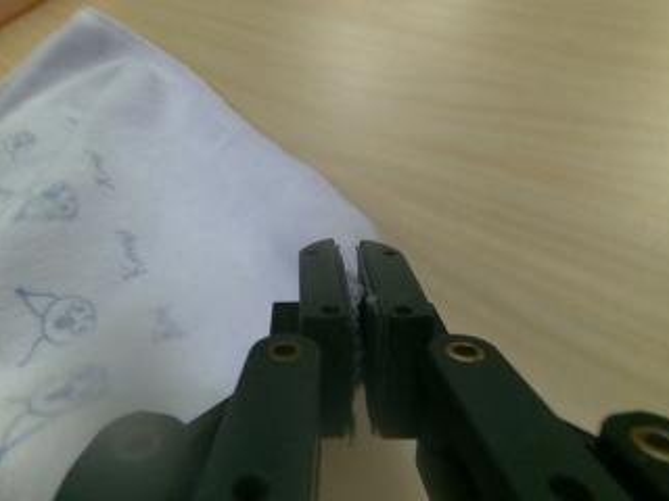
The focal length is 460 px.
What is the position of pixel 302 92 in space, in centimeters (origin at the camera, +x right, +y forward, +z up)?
(-1.9, 25.3, 8.8)

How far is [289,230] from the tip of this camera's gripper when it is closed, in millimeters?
80

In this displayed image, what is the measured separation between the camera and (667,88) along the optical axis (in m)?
0.218

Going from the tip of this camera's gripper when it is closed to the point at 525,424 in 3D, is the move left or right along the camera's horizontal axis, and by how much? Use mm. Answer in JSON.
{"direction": "right", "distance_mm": 21}

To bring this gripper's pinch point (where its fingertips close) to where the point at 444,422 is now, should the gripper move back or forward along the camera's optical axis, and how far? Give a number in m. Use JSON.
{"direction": "back", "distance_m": 0.048}

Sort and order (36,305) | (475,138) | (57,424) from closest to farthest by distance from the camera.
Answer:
(57,424)
(36,305)
(475,138)

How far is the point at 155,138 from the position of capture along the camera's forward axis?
23.7 cm

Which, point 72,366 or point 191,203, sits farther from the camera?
point 191,203

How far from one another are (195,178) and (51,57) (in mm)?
167

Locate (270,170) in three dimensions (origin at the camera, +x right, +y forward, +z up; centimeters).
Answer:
(-3.0, 21.2, 3.8)

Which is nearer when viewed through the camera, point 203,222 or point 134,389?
point 134,389

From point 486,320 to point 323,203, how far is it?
0.081 metres

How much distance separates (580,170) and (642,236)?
38 millimetres

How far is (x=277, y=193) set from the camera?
0.202 metres

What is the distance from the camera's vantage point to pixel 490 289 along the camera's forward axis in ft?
0.552

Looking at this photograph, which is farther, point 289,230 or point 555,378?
point 289,230

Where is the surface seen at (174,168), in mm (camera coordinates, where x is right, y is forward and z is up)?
(-80, 222, 41)

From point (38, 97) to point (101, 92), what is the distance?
0.049 m

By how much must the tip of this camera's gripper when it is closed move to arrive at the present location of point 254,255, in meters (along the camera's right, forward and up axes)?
(-0.035, 0.071, 0.004)

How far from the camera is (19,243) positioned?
0.199m

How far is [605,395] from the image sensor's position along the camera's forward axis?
0.142 m

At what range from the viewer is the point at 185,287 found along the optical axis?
0.590 ft

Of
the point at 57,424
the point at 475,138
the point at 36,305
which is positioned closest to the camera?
the point at 57,424

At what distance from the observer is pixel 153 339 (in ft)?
0.551

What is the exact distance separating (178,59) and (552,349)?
276 millimetres

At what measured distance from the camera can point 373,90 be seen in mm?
247
